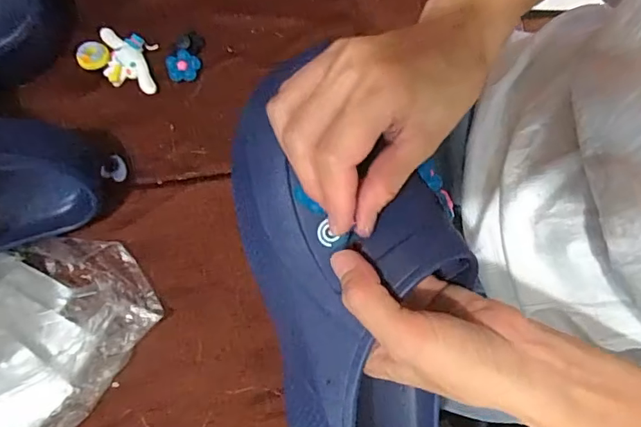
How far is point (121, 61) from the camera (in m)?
0.379
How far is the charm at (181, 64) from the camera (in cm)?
38.5
